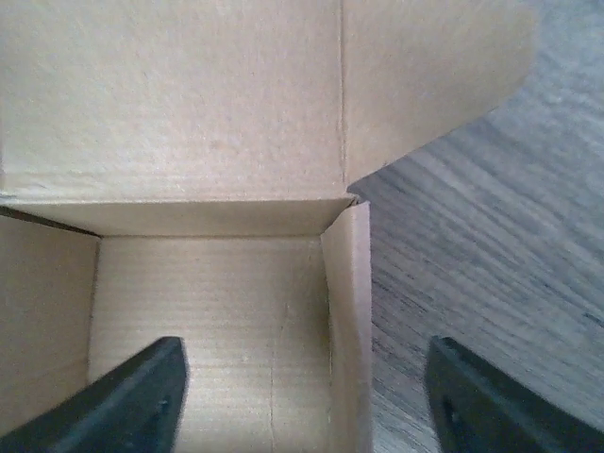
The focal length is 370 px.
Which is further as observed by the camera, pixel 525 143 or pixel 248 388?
pixel 525 143

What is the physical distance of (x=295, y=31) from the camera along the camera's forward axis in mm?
101

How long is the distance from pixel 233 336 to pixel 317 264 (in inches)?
1.85

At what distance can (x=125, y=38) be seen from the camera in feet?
0.33

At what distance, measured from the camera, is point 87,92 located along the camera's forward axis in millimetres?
101

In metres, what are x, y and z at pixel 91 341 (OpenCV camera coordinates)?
(-0.089, 0.049, 0.154)

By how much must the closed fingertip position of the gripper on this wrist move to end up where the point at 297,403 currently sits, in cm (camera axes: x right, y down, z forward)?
(-0.3, 3.9, 5.7)

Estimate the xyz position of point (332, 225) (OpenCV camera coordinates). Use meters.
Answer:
(0.012, -0.001, 0.134)

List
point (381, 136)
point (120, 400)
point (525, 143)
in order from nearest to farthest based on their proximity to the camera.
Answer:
point (120, 400) → point (381, 136) → point (525, 143)

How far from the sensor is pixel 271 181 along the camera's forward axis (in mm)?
104

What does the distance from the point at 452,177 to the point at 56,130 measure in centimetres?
15.4

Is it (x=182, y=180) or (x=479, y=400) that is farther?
(x=182, y=180)

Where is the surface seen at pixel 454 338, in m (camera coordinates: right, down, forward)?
(0.067, 0.048, 0.158)

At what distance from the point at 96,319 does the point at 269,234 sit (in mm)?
82

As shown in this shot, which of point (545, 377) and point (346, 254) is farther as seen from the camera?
point (545, 377)

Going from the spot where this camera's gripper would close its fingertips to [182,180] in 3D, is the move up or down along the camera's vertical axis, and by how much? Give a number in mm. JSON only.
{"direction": "up", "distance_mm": 47}

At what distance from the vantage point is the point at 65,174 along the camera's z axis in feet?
0.34

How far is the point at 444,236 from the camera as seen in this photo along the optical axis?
16.5 centimetres

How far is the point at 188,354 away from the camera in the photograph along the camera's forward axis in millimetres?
154

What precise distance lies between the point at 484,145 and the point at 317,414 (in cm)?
14.2

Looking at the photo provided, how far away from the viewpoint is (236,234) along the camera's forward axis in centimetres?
16.0

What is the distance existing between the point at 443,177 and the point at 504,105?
49 millimetres

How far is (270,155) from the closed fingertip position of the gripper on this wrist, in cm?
5.6

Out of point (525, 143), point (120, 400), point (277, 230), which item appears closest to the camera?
point (120, 400)

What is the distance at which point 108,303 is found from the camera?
0.16m

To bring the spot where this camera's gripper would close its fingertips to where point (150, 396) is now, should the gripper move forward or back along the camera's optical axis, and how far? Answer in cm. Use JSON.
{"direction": "back", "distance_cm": 2.1}

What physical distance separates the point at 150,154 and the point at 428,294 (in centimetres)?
12.5
